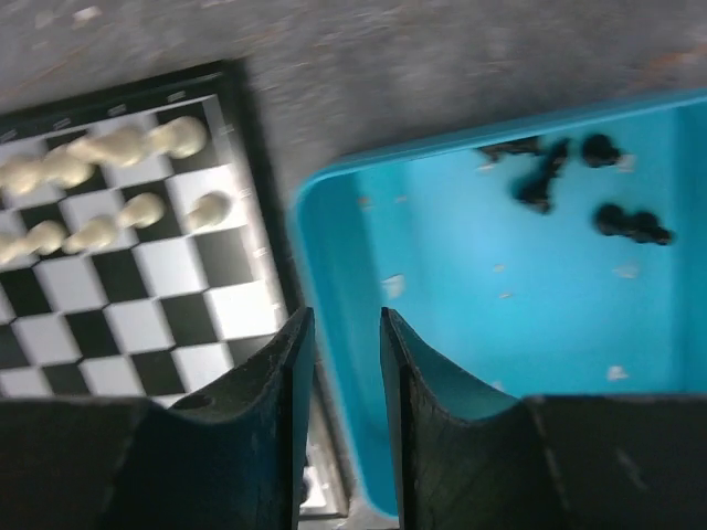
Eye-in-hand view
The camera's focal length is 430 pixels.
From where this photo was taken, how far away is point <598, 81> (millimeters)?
200 millimeters
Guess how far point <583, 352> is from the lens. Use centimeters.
24.3 centimeters
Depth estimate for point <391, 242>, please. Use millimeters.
233 millimeters
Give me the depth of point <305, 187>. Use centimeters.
17.1 centimeters
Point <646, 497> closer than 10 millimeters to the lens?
nope
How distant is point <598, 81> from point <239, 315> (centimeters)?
21.5 centimeters
